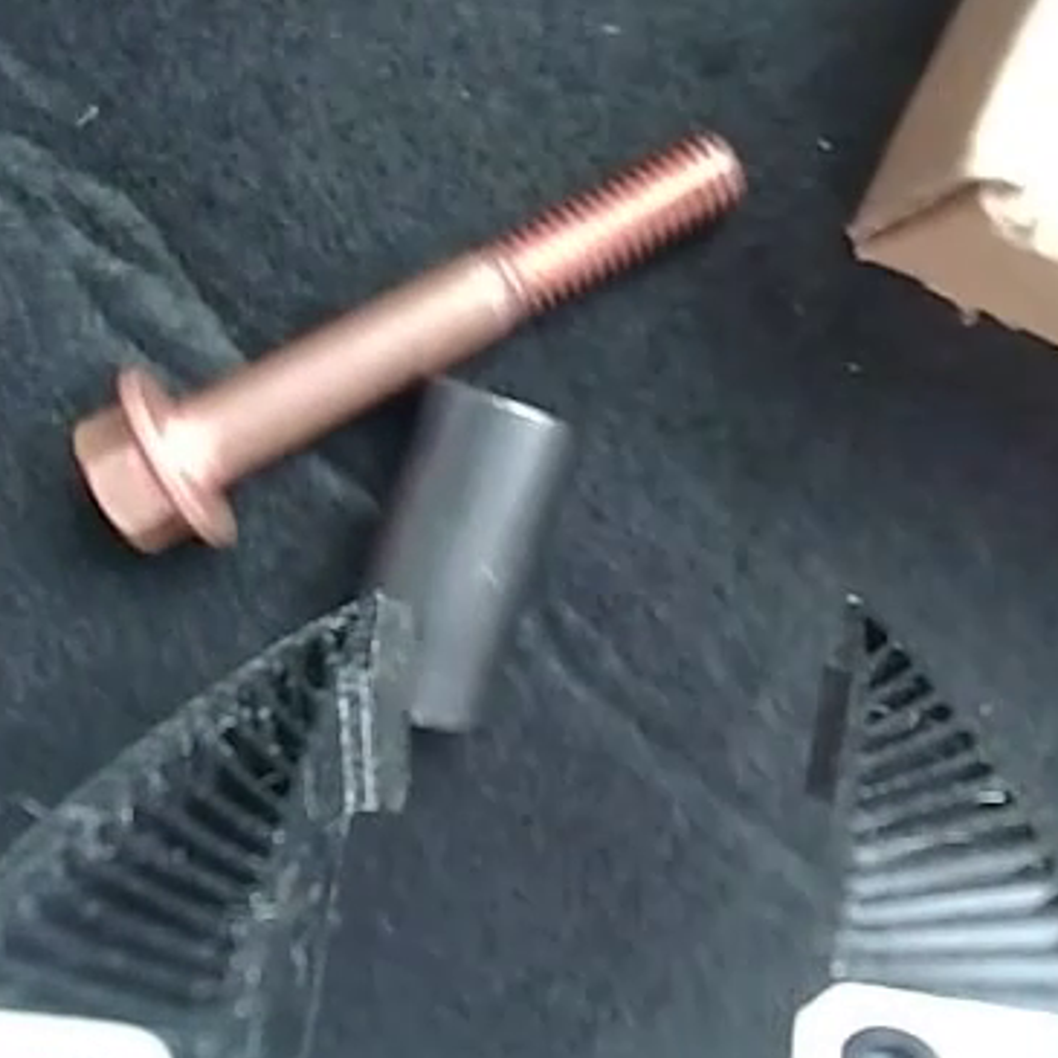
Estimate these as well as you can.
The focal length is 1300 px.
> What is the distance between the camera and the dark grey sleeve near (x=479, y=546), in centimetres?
13.0 cm
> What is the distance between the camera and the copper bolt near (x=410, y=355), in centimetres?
13.6 cm
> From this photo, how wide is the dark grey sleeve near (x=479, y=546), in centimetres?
1.5 cm
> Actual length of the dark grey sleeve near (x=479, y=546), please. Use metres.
0.031 m
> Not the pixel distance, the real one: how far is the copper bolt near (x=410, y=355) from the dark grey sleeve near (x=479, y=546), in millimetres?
22 mm
